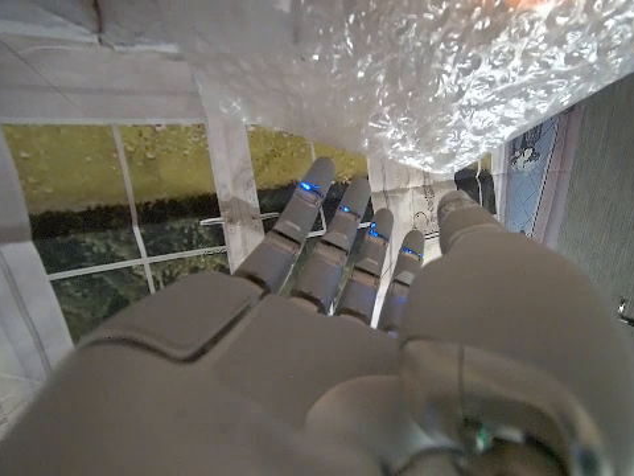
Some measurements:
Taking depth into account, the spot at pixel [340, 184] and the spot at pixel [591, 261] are 1783 mm apart.
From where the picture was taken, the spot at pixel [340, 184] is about 378 mm away.
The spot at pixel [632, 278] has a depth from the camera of 1273 mm.
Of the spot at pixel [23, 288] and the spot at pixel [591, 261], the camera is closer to the spot at pixel [23, 288].
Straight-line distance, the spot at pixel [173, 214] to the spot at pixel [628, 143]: 1844 mm.
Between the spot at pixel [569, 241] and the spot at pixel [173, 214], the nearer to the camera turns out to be the spot at pixel [173, 214].
